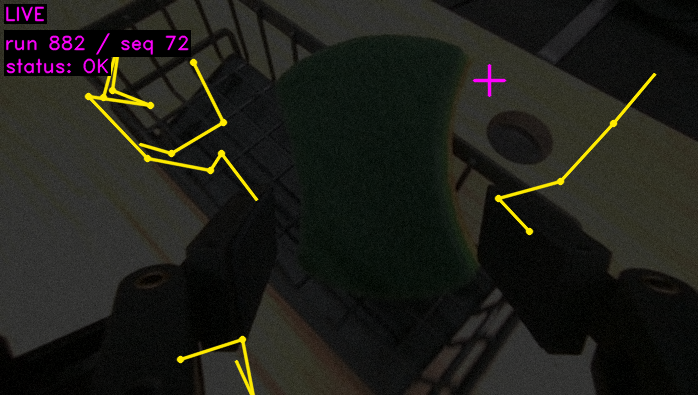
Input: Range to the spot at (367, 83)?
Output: 132 mm
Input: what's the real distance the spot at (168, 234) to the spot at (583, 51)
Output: 1393 mm
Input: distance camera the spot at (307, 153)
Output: 148 mm
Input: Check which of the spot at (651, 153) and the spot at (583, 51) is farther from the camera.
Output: The spot at (583, 51)
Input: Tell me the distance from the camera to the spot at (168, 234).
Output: 235 mm
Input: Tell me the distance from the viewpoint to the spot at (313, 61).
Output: 142 mm
